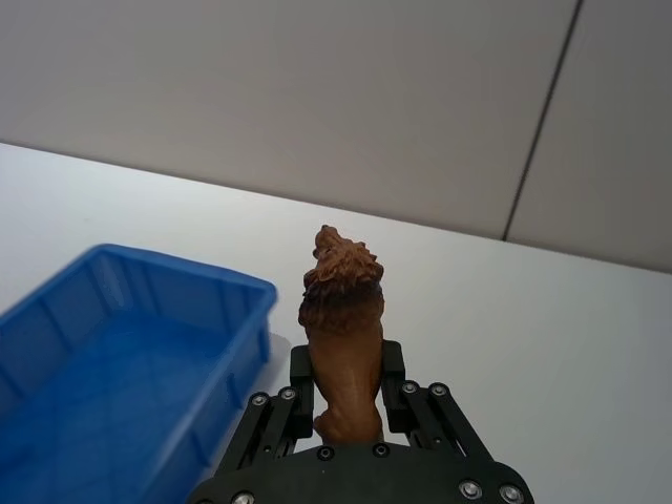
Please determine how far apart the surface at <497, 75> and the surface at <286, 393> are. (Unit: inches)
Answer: 15.3 in.
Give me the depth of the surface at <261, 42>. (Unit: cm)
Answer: 46.6 cm.
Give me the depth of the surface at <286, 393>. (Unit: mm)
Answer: 147 mm.
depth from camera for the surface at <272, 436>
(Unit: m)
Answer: 0.128 m.
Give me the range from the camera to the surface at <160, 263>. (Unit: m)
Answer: 0.344 m.
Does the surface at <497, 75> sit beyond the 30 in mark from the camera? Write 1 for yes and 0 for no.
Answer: 0
